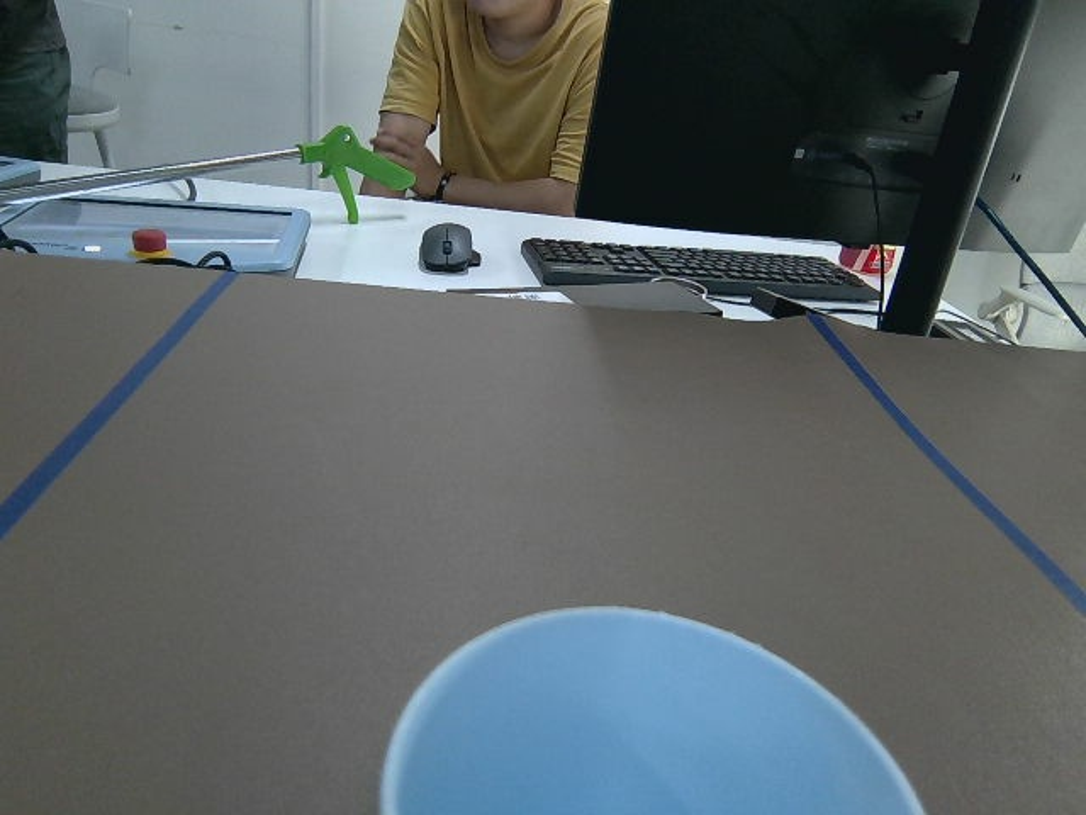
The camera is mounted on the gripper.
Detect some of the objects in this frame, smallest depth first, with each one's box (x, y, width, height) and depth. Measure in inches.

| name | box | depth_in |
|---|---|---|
| black computer monitor | [577, 0, 463, 334] | 24.6 |
| red emergency stop button | [132, 228, 36, 30] | 27.9 |
| black computer mouse | [419, 222, 61, 51] | 34.8 |
| black keyboard | [521, 238, 358, 63] | 35.8 |
| green reacher grabber tool | [0, 126, 416, 98] | 37.9 |

